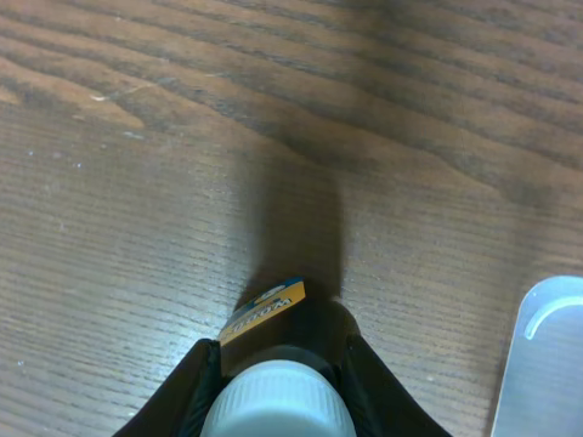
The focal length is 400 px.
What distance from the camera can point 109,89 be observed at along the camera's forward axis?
6.93 inches

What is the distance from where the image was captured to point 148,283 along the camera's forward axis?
0.579 ft

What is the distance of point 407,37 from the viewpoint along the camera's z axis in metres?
0.17

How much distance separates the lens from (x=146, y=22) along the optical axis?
6.91 inches

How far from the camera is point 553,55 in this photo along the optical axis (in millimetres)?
175

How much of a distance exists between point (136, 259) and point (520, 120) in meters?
0.18

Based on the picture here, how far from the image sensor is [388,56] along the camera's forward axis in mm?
175

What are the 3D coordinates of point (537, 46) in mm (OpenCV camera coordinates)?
(106, -74, 175)

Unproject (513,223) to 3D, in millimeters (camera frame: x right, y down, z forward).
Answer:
(96, 2, 176)

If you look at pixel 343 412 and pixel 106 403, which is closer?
pixel 343 412

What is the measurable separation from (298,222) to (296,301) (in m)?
0.03

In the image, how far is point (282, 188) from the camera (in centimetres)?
17.6

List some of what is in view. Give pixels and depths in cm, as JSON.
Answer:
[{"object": "bottle", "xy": [275, 407], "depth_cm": 7.0}]

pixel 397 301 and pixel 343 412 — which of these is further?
pixel 397 301

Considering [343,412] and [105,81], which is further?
[105,81]

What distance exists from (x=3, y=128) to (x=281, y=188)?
0.13 metres

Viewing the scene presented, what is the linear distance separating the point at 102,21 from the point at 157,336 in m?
0.15

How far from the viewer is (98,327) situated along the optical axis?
0.18 meters
